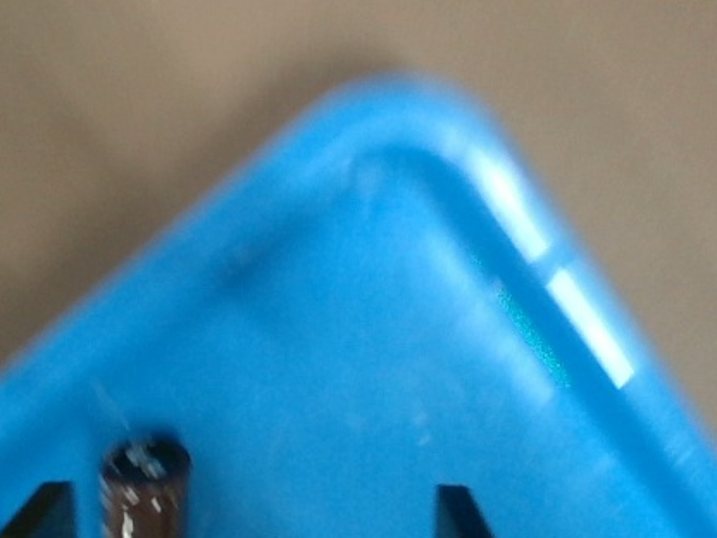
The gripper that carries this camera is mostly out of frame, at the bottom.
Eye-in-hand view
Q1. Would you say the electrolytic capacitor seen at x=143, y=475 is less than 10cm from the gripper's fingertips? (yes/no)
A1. yes

